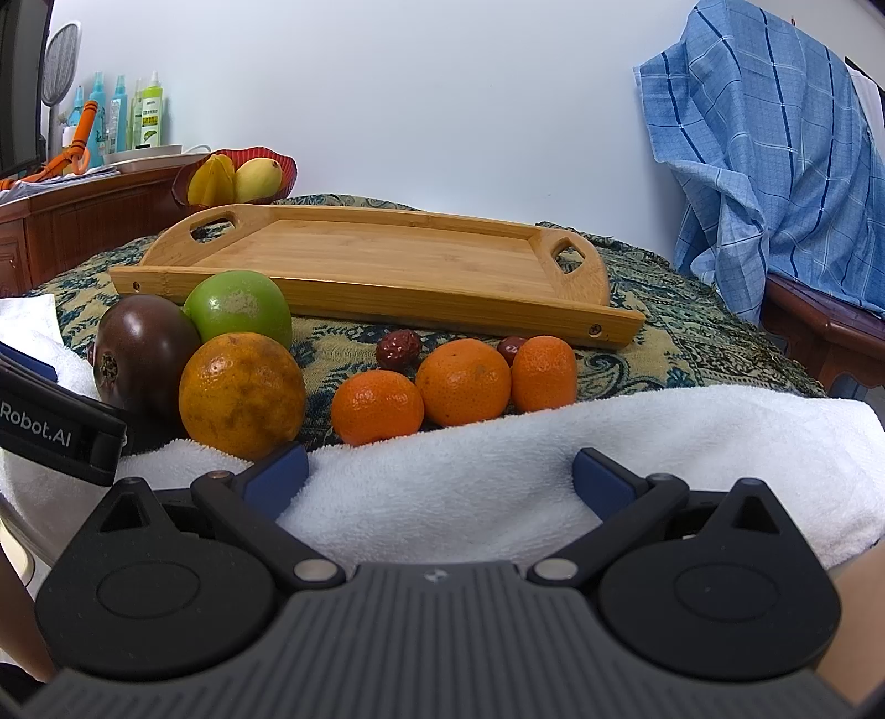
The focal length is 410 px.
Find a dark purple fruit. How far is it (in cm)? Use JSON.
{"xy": [397, 350], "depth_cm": 20.8}
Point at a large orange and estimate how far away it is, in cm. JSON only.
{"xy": [241, 390], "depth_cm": 13.6}
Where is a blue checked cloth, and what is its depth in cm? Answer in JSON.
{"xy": [754, 115], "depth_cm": 49.8}
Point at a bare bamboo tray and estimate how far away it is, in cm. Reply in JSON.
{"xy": [456, 273], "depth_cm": 31.9}
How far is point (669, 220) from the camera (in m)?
0.748
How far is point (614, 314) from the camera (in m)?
0.232
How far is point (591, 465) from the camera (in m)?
0.125
